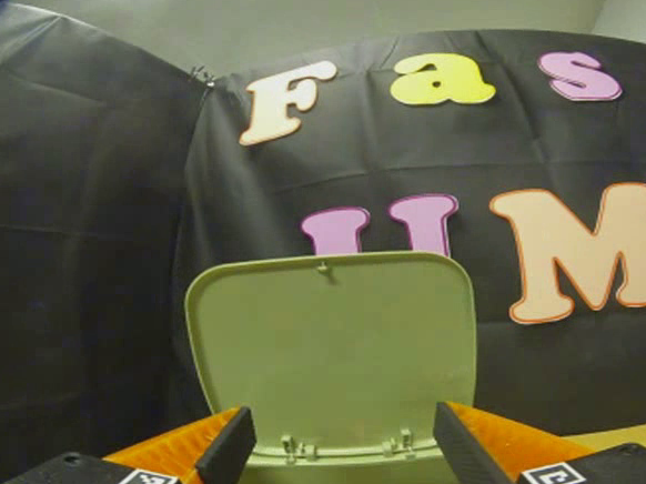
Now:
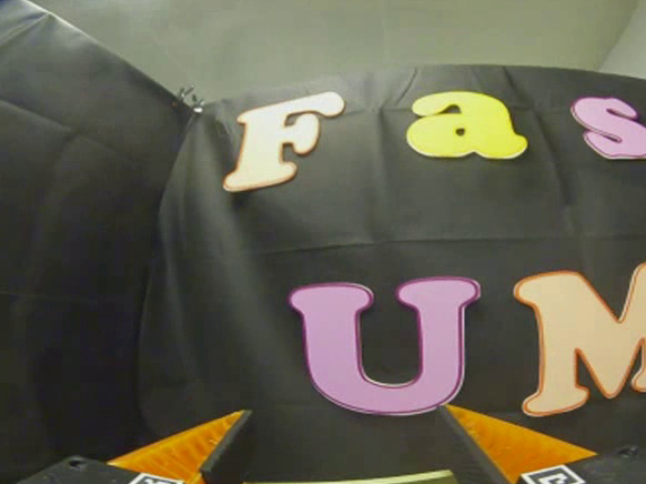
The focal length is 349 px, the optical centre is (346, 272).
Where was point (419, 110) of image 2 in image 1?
[400, 70]
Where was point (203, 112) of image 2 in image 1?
[215, 85]
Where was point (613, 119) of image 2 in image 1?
[577, 69]
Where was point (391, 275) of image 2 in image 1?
[383, 197]
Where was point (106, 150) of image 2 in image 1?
[135, 119]
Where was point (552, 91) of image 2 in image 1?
[520, 49]
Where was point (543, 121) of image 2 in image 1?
[511, 73]
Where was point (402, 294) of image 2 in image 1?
[393, 211]
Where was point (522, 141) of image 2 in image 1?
[490, 88]
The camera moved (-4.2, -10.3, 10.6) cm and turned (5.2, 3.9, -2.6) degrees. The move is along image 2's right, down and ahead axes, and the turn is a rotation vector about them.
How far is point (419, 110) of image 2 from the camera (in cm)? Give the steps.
Same point in image 1: (400, 70)
Lens distortion: too large to triangulate
Depth ≈ 65.1 cm
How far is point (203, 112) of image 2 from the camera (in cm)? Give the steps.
Same point in image 1: (215, 85)
Lens distortion: too large to triangulate
Depth ≈ 85.8 cm
